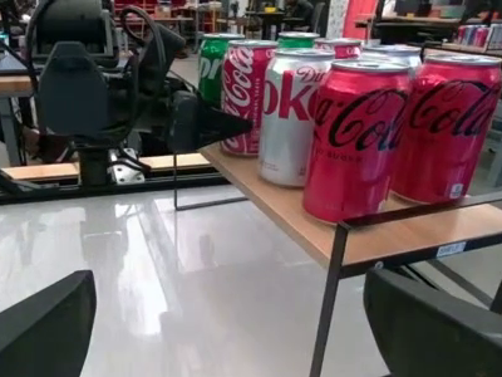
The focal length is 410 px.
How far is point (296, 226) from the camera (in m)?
0.33
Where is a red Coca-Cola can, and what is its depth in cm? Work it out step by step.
Location: (249, 55)
Endpoints: (233, 153), (252, 40)
Size in pixels = √((252 − 233)² + (153 − 40)²) = 115 px
True size ≈ 12.0 cm
Distance from the camera = focal length × true size ÷ size in pixels = 410 × 12.0 ÷ 115 = 42.8 cm
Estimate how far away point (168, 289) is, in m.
0.50
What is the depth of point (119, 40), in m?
0.42
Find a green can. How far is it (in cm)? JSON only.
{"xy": [215, 39], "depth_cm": 51.8}
